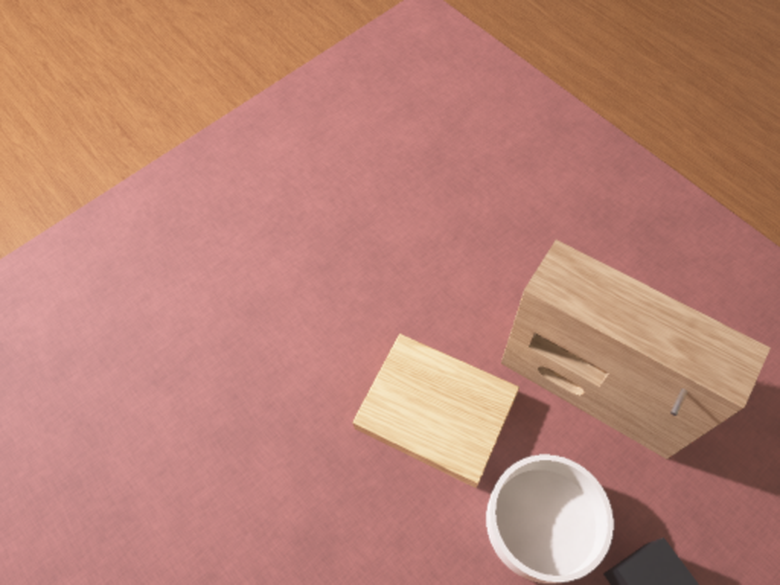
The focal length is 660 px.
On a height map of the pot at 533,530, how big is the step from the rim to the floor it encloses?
~0.039 meters

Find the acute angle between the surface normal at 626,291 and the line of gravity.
~0 degrees

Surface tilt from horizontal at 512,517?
~0 degrees

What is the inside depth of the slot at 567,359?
~0.015 meters

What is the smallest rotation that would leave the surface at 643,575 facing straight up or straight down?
~0 degrees

